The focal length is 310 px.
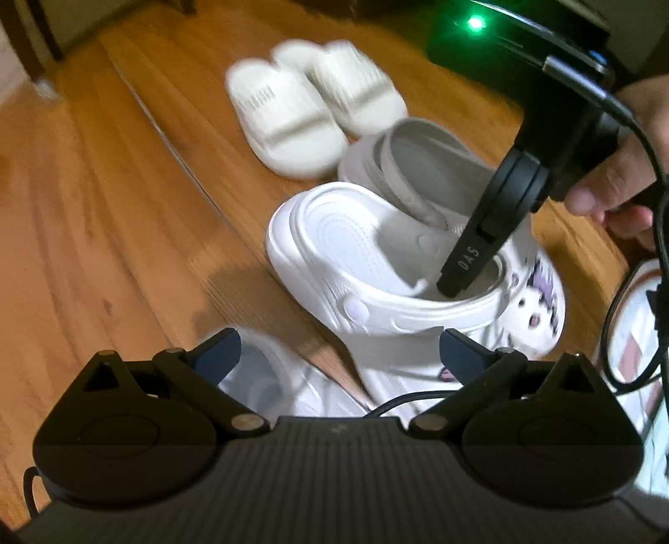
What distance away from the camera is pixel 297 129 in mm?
337

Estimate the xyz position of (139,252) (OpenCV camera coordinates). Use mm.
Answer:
(-243, -12, 324)

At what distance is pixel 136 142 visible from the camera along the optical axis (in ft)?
1.274

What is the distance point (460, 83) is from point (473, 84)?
2.7cm

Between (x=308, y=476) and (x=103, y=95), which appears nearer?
(x=308, y=476)

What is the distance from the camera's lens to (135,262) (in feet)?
1.050

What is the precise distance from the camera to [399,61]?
47.7cm

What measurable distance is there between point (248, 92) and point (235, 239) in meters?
0.176

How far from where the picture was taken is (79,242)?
0.324m

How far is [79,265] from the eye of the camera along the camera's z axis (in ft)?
1.026

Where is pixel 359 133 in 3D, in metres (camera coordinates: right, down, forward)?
(0.026, -0.166, 0.378)

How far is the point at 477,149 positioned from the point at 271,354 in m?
0.387

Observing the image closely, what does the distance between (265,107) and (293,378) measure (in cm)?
29.6

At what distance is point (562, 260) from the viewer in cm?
34.8

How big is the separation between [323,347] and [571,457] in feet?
0.888

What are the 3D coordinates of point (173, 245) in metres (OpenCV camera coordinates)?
(-0.194, -0.021, 0.330)

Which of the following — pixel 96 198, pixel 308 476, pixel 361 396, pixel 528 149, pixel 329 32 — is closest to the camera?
pixel 308 476

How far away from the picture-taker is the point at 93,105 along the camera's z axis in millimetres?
430

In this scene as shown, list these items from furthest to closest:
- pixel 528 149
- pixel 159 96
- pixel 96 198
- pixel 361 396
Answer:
1. pixel 159 96
2. pixel 96 198
3. pixel 361 396
4. pixel 528 149

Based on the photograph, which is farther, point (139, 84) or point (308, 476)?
point (139, 84)

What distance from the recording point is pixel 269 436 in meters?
0.057

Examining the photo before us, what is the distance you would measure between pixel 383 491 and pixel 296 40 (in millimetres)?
660
